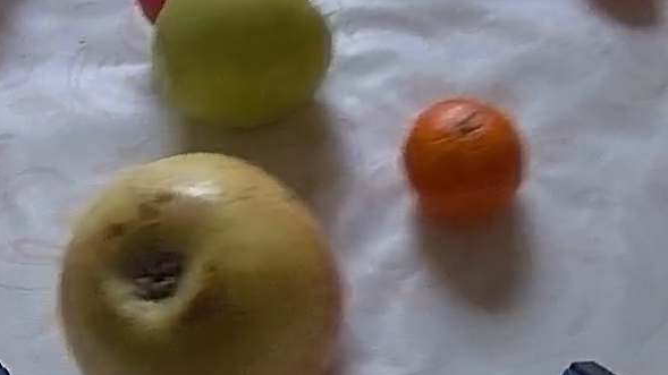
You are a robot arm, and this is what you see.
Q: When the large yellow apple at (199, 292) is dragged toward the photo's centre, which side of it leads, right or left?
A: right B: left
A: A
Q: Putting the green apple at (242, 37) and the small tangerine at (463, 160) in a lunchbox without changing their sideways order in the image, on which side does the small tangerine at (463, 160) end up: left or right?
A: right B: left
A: A
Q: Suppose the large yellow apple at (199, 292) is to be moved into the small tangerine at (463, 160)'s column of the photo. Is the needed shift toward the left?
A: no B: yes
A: A
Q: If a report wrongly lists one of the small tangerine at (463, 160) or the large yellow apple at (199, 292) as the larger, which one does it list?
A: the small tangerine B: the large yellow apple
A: A
